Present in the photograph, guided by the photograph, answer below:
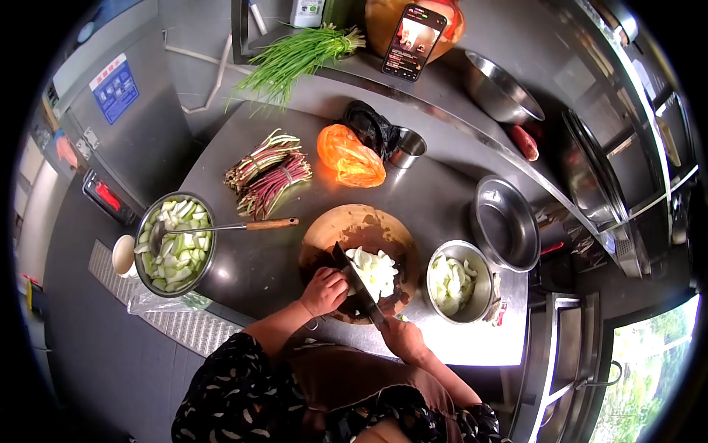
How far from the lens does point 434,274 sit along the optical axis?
64.3 cm

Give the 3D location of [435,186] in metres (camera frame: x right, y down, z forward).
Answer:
(0.294, -0.184, 0.830)

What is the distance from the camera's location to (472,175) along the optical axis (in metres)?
0.908

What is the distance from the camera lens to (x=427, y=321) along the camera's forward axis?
63.4 centimetres

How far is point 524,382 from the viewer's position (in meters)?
0.842

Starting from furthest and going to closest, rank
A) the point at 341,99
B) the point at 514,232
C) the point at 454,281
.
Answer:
the point at 514,232
the point at 341,99
the point at 454,281

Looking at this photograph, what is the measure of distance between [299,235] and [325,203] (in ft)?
0.420

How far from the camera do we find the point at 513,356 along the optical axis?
671mm

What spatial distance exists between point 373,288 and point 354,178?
364mm

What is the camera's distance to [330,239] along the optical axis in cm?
59.8

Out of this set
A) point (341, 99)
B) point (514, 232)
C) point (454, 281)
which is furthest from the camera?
point (514, 232)

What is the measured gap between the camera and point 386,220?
0.657 metres

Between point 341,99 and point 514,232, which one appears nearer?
point 341,99

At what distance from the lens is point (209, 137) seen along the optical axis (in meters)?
0.850

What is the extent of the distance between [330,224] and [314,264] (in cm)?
12.2

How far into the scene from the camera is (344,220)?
629mm

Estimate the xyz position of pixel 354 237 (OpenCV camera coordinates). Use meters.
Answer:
(-0.013, 0.010, 0.620)

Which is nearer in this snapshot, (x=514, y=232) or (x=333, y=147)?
(x=333, y=147)

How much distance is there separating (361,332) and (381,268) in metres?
0.184

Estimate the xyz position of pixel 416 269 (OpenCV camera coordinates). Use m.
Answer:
(0.164, 0.103, 0.637)

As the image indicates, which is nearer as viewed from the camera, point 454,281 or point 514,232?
point 454,281

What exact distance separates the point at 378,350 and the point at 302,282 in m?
0.284

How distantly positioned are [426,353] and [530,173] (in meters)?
0.470
